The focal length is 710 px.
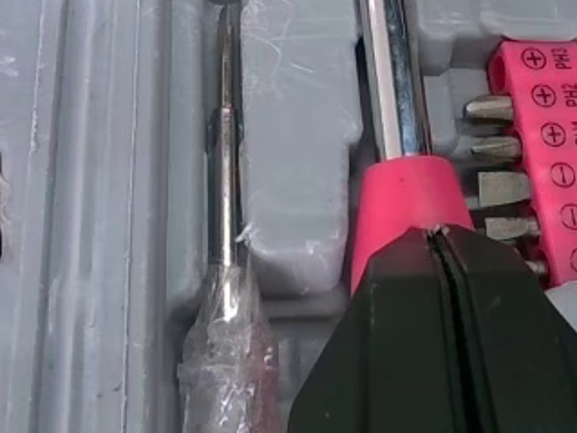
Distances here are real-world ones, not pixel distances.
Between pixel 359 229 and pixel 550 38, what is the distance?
53mm

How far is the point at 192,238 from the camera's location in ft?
0.377

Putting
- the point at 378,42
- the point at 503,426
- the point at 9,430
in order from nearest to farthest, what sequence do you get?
the point at 503,426 < the point at 9,430 < the point at 378,42

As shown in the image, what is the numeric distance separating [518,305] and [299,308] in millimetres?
49

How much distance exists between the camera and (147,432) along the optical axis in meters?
0.103

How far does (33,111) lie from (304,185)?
0.045 m

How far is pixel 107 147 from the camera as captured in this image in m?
0.115

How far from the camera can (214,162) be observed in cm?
12.0

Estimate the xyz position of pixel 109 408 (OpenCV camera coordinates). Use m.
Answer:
(-0.024, 0.026, 0.102)

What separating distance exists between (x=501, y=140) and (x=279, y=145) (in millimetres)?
39

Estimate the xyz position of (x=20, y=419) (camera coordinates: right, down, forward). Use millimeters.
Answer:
(-36, 28, 102)

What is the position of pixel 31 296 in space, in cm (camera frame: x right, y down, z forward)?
(-3.7, 1.1, 10.7)

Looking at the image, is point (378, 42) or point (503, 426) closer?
point (503, 426)

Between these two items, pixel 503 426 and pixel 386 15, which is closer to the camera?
pixel 503 426

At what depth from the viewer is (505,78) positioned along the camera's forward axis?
0.126 m

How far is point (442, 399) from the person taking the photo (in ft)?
0.205

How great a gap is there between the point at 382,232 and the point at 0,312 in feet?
0.186

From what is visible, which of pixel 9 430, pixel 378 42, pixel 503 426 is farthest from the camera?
pixel 378 42

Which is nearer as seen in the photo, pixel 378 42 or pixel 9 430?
pixel 9 430

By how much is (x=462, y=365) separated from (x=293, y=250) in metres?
0.049

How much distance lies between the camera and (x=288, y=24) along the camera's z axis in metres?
0.128

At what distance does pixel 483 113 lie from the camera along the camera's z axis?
0.124 m

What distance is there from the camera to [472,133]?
4.98 inches
